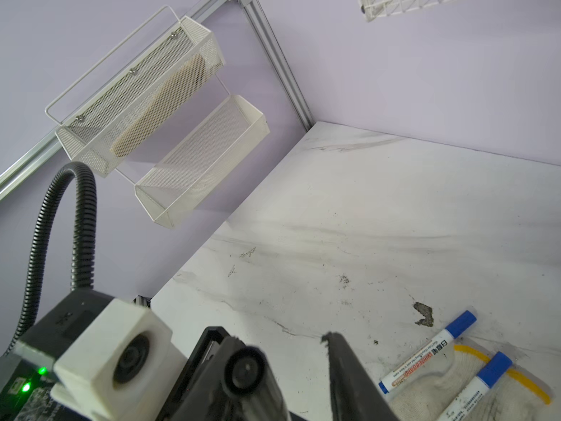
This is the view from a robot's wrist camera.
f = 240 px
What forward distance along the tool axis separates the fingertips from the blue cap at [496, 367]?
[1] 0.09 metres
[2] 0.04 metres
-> [1] 0.09 metres
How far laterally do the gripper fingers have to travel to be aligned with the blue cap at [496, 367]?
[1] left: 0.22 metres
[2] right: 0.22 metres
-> [2] right: 0.22 metres
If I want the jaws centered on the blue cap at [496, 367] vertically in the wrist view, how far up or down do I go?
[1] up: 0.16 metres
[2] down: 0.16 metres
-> [2] down: 0.16 metres
